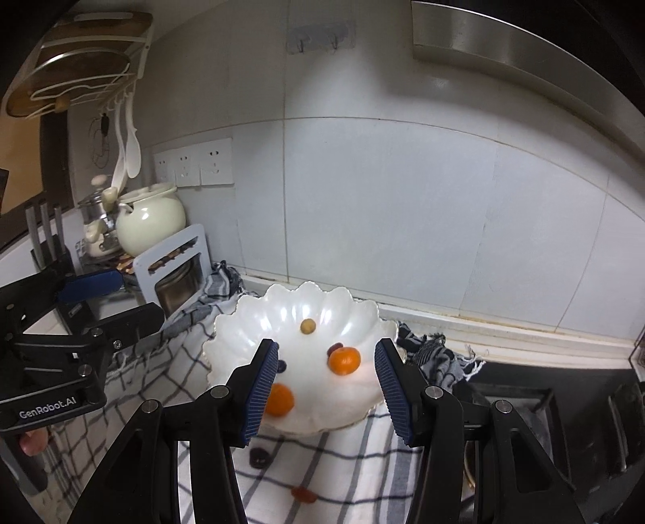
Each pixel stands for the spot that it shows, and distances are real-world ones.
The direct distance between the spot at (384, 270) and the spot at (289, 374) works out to 9 in.
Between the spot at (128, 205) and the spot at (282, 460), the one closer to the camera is the spot at (282, 460).
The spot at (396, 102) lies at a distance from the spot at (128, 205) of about 19 in.
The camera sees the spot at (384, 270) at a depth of 17 in.
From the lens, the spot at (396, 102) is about 11 in away.
